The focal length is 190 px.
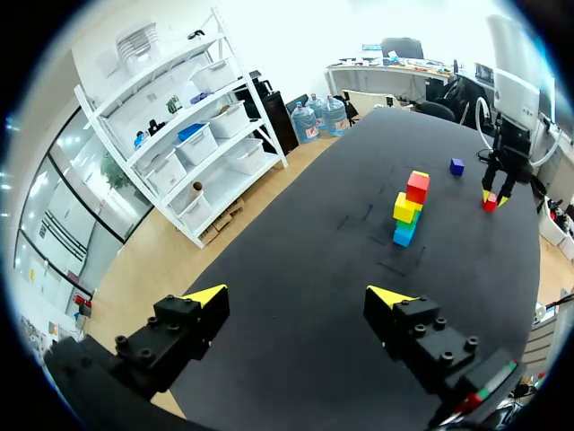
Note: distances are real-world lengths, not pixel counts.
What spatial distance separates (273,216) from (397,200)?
0.870 feet

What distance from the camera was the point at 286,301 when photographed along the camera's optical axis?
294 mm

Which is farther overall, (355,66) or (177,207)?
(355,66)

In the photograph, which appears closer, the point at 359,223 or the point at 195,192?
the point at 359,223

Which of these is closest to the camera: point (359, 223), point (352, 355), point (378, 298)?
point (378, 298)

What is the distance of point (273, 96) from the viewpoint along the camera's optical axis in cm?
151.0

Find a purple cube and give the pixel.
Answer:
[457,165]

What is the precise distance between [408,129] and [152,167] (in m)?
1.49

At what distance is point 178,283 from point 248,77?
175.0cm

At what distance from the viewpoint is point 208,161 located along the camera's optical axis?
4.015ft

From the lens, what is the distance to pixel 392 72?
65.68 inches

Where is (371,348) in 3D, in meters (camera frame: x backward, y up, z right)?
(-0.206, -0.184, 0.108)

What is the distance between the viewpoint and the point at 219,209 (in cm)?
145.8

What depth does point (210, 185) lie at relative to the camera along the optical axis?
171.2 cm

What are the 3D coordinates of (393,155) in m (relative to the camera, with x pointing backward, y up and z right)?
(-0.440, 0.171, 0.264)

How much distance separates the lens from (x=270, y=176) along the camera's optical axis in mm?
1759

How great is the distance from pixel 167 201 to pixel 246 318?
1197 mm

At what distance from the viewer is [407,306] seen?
6.9cm
